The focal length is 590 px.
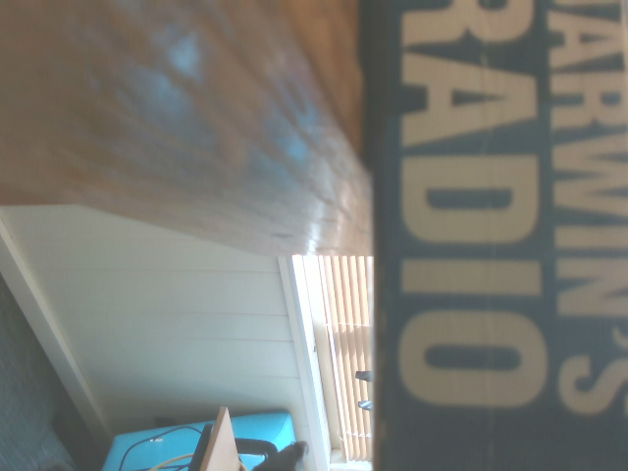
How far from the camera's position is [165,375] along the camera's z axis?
5.845 feet

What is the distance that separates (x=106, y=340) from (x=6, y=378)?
0.266 metres

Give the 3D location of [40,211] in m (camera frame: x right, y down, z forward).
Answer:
(-0.674, -0.045, 1.475)

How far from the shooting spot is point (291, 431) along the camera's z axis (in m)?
1.876

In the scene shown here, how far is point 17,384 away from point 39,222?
48.2 cm

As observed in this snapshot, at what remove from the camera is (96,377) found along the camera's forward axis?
1.814m

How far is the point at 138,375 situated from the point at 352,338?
0.657 meters

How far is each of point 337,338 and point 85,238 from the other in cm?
72.3

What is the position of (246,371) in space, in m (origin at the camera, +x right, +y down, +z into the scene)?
(-0.200, 0.413, 1.739)

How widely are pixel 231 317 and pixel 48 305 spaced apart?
509 millimetres

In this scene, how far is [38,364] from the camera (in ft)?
5.688

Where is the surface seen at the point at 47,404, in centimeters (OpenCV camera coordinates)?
(-78.9, 51.6, 177.1)

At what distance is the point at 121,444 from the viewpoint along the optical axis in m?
1.794

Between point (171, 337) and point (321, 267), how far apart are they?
48.6cm

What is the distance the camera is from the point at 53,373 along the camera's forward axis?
179.8 cm

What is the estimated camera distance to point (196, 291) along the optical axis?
1576 millimetres

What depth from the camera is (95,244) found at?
4.984 ft

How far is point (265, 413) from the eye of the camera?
183.9 cm
